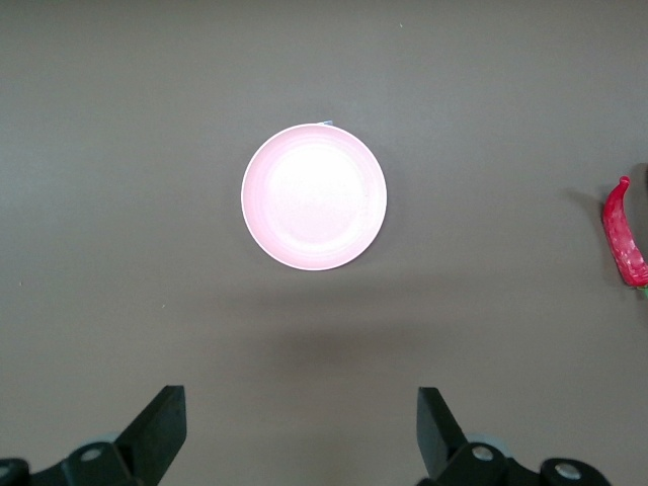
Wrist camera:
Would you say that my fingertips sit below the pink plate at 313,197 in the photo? Yes.
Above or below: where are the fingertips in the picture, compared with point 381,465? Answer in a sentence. In the picture, the fingertips are above point 381,465.
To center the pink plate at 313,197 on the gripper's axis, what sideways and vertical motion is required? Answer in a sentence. Aligning the claw with the pink plate at 313,197 in the gripper's own frame takes 10 mm left and 97 mm up.
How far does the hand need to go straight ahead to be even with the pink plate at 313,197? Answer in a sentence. The approach depth from the fingertips to the pink plate at 313,197 is about 392 mm.
